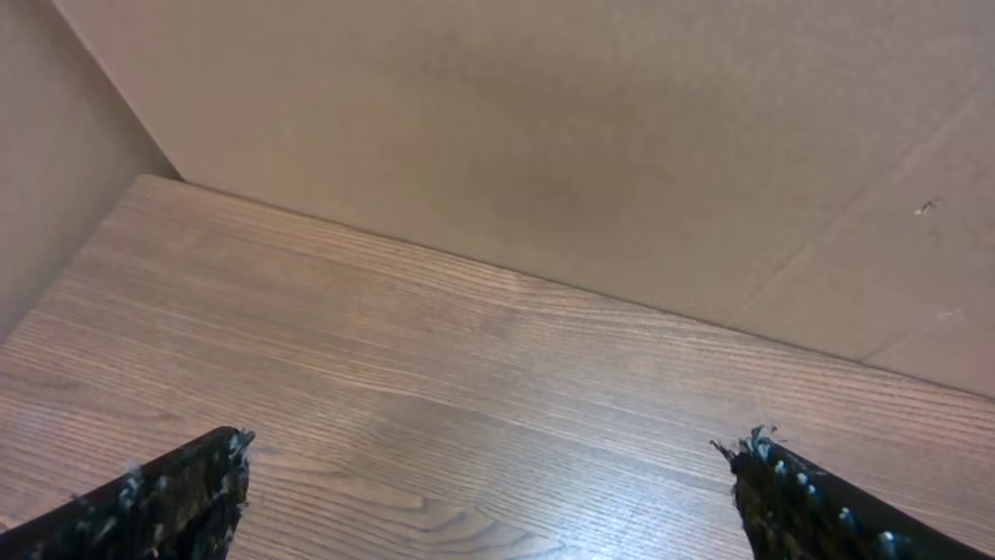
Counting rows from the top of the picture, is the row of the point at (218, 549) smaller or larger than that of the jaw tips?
The row number is larger for the point at (218, 549).
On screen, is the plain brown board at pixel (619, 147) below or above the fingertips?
In the image, the plain brown board at pixel (619, 147) is above the fingertips.
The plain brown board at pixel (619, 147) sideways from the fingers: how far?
About 9.1 cm right, I think.
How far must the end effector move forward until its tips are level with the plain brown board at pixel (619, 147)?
31.7 cm.
